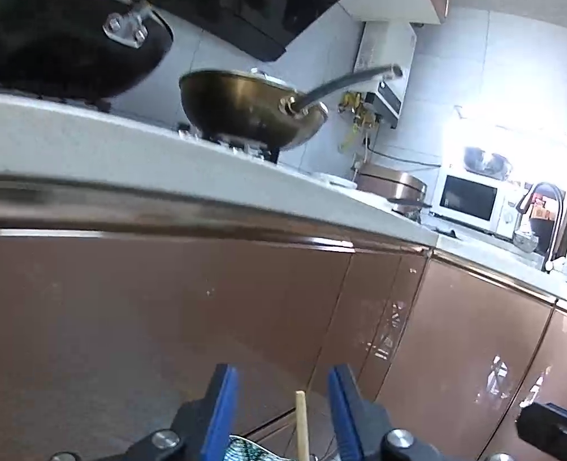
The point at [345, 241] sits 52.6 centimeters from the camera.
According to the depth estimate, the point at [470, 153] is 144.3 centimeters from the camera.
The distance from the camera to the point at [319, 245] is 46.8 centimeters.
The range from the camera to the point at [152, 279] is 26.8 centimeters.
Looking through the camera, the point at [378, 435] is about 7.8 centimeters away.
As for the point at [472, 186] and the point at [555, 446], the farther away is the point at [472, 186].
